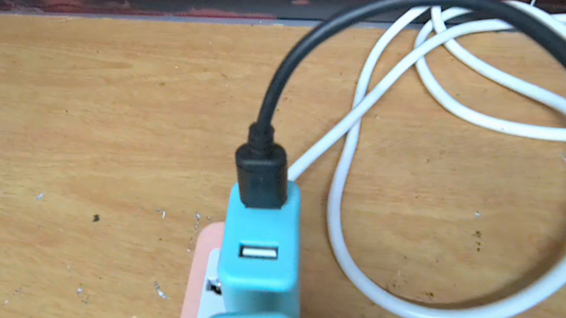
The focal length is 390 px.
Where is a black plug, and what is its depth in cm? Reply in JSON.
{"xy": [259, 158], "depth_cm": 11.3}
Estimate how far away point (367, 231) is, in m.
0.21
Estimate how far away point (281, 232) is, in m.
0.11
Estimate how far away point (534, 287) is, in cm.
17.2
